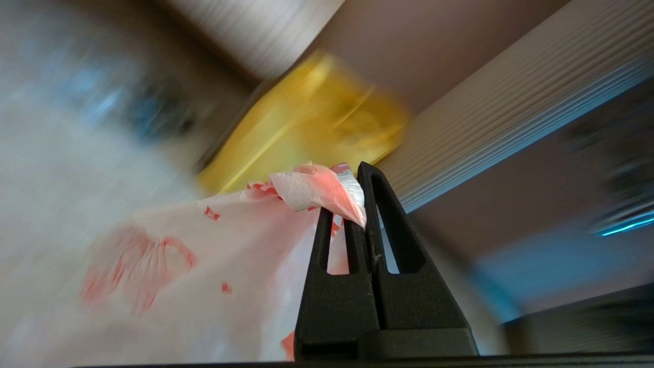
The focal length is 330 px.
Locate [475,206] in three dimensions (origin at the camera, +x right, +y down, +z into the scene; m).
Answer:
(0.482, 0.054, 1.045)

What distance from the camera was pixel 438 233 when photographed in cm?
119.0

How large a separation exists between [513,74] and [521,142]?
98 mm

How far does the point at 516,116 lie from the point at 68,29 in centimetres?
79.4

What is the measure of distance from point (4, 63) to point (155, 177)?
32.5 cm

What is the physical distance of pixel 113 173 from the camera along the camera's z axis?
620mm

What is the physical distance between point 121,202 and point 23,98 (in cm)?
25.8

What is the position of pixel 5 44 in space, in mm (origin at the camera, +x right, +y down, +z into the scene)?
(-564, -256, 575)

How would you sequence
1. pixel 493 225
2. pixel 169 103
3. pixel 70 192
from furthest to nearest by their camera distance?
1. pixel 493 225
2. pixel 169 103
3. pixel 70 192

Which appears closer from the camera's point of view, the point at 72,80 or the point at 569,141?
the point at 72,80

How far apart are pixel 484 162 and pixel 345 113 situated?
0.782 feet

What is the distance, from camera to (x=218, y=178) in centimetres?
65.0

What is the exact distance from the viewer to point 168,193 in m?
0.670

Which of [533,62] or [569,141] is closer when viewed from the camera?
[533,62]

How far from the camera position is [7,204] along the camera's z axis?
19.51 inches

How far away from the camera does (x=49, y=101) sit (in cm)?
59.7

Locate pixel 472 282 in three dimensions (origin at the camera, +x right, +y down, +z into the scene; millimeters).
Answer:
(581, 365, 1277)

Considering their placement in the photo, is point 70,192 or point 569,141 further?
point 569,141

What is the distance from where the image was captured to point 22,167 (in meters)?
0.532

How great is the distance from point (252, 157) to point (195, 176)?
0.140 metres

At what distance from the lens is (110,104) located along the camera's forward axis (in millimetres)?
608

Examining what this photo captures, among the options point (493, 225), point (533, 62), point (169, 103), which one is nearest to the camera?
point (533, 62)

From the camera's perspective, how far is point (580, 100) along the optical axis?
0.415 meters
